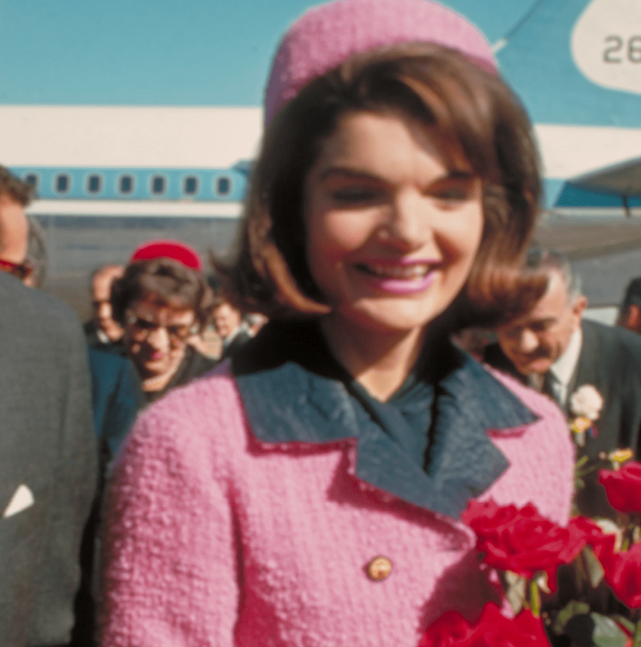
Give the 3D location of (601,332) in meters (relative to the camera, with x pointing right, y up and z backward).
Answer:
(1.19, -0.04, -3.86)

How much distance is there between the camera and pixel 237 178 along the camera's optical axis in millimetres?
15069

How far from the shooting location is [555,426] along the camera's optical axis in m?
1.48

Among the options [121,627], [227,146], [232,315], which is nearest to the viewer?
[121,627]

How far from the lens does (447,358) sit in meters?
1.46

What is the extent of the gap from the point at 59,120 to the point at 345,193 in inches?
575

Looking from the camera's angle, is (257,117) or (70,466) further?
(257,117)

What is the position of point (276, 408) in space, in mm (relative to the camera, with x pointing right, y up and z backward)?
(-60, -116, -1223)

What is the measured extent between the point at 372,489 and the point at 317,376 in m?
0.20

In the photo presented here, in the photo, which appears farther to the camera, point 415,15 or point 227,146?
point 227,146

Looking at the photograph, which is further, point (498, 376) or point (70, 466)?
point (498, 376)

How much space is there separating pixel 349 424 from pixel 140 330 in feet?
9.00

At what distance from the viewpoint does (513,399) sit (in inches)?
56.0

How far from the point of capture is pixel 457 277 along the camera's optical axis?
1299mm

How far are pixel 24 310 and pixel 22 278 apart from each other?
1760 mm

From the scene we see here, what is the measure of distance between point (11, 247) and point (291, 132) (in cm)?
176

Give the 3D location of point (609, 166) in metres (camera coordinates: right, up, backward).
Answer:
(4.75, 2.57, -15.08)

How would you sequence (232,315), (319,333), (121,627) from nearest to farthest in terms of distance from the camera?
(121,627)
(319,333)
(232,315)

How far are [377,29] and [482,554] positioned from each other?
2.34 ft

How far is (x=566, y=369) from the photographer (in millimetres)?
3771

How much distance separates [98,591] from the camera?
1.25 metres

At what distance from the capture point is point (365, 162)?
3.88 feet

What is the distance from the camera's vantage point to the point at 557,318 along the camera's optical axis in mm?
3509
